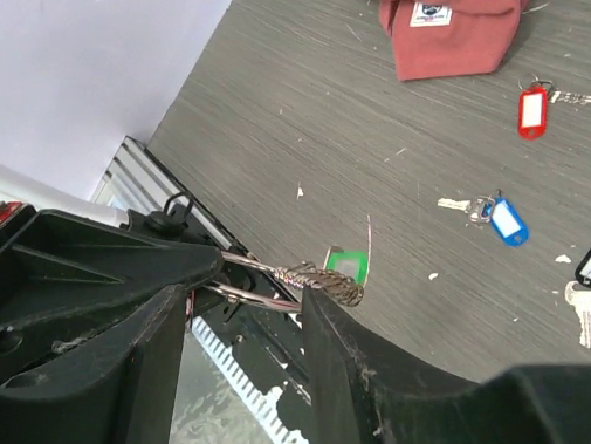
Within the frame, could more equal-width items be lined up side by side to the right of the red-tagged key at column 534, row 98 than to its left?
no
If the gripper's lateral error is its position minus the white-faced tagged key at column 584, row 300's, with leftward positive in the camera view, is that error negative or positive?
positive
